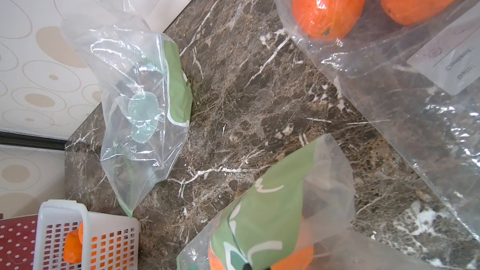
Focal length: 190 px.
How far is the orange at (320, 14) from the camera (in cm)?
18.4
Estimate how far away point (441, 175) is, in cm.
17.0
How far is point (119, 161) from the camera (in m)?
0.35
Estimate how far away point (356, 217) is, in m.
0.20
